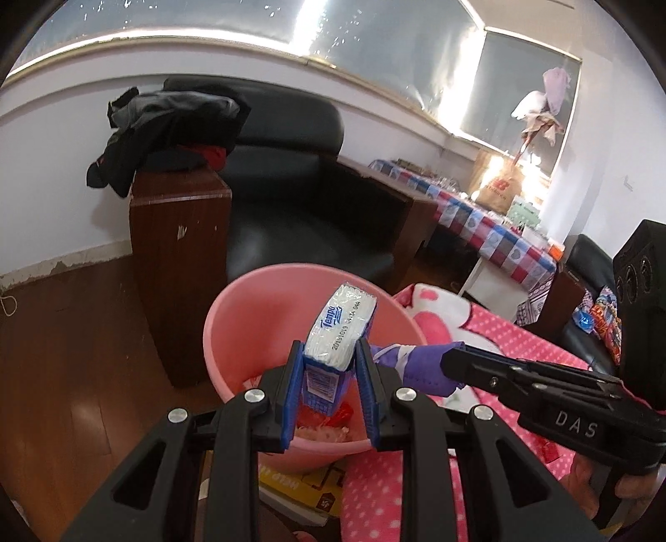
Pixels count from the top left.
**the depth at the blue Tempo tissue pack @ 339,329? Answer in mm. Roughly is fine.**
Maybe 130 millimetres.

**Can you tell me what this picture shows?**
A gripper holds a Tempo tissue pack over a pink bin in a room with dark armchairs, a checked tablecloth and a pink polka-dot cloth.

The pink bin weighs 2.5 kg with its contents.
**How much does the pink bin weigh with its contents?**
2.5 kg

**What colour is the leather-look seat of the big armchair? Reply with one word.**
Black

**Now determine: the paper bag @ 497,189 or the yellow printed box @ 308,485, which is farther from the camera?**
The paper bag is farther.

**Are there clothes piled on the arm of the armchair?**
Yes, there are.

